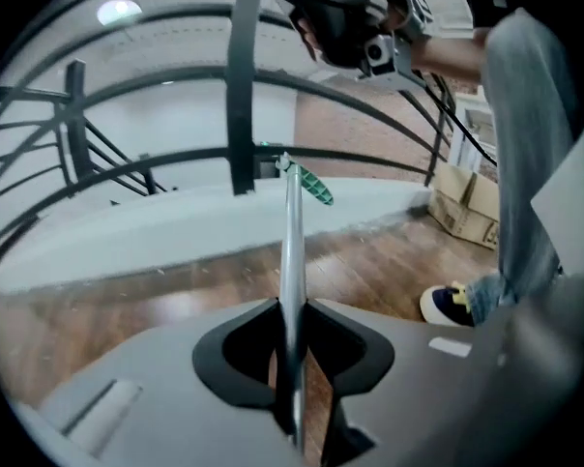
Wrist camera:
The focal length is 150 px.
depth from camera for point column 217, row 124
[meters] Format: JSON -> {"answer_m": 3.773}
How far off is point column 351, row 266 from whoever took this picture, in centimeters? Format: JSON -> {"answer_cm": 31.1}
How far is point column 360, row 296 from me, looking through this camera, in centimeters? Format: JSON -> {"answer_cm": 24.5}
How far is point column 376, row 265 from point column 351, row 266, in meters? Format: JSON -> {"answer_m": 0.066}
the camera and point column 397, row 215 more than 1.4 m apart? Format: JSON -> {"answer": false}
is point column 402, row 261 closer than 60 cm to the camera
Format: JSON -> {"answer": true}
